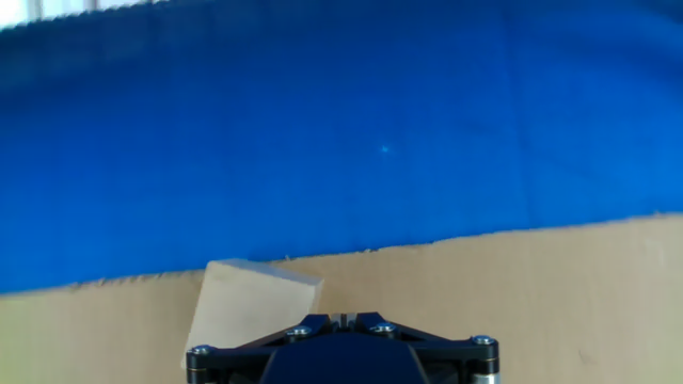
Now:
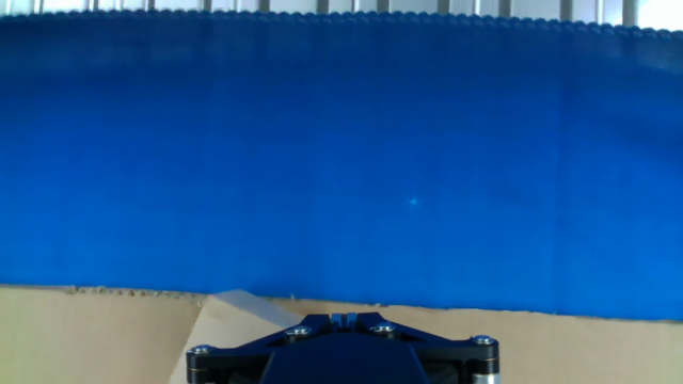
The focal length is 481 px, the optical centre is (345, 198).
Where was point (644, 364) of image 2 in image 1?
[619, 261]
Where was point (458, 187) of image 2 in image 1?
[424, 128]
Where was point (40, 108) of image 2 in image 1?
[10, 119]
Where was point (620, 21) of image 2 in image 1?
out of view
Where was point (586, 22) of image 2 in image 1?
out of view
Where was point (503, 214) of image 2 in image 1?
[469, 147]
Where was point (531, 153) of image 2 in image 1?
[487, 85]
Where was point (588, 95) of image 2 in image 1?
[531, 22]
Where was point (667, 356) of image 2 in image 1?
[639, 251]
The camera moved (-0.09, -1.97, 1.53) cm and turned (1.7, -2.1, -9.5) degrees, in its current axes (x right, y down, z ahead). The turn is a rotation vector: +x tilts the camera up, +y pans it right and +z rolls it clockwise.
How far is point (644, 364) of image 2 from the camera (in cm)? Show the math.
Same point in image 1: (619, 261)
Lens distortion: small
Corrected for the turn = (619, 261) rotated by (-1.7, 2.1, 9.5) degrees = (629, 324)
Parallax in y = 324 − 364 = -40 px
Pixels from centre = 324 − 198 = 126 px
Depth = (focal length × move down − pixels from centre × move ahead) ÷ parallax = (481 × (-1.97) − 126 × 1.53) ÷ (-40) = (-947.57 − 192.78) ÷ (-40) = -1140.35 ÷ (-40) = 28.5 cm
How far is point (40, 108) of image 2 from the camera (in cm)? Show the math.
Same point in image 1: (10, 119)
Lens distortion: small
Corrected for the turn = (10, 119) rotated by (-1.7, 2.1, 9.5) degrees = (53, 84)
Parallax in y = 84 − 108 = -24 px
Pixels from centre = 84 − 198 = -114 px
Depth = (focal length × move down − pixels from centre × move ahead) ÷ parallax = (481 × (-1.97) − (-114) × 1.53) ÷ (-24) = (-947.57 − (-174.42)) ÷ (-24) = -773.15 ÷ (-24) = 32.2 cm
